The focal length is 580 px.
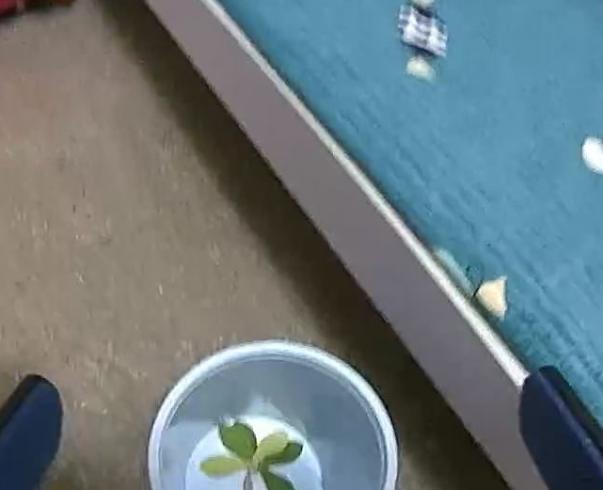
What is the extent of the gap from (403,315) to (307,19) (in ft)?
1.097

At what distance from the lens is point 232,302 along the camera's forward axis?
0.884 metres

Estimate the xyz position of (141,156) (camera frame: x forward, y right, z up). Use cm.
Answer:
(98.3, -28.1, 15.4)

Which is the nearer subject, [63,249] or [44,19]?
[63,249]

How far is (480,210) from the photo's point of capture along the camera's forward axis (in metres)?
0.509

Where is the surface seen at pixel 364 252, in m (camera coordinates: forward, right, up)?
(0.591, 0.064, -0.008)

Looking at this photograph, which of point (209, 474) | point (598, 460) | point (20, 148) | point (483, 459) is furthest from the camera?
point (20, 148)

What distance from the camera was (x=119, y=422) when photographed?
770mm

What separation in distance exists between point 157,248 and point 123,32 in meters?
0.520

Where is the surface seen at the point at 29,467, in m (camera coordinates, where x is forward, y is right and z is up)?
(0.094, -0.050, -0.042)

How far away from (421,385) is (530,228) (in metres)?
0.426

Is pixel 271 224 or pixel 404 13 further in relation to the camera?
pixel 271 224

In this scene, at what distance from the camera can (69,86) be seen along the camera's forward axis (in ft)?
3.378

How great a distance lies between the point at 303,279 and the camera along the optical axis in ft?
3.019

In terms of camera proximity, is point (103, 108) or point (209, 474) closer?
point (209, 474)

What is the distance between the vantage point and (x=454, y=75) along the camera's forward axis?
59.6 centimetres

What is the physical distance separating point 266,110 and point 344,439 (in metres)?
0.395

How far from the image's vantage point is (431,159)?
530mm

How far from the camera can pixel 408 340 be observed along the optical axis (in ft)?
1.948

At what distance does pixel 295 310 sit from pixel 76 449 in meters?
0.392

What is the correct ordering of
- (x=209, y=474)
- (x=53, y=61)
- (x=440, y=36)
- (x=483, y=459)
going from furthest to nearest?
(x=53, y=61) → (x=483, y=459) → (x=209, y=474) → (x=440, y=36)

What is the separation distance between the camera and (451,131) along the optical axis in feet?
1.809

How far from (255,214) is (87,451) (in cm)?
46.5
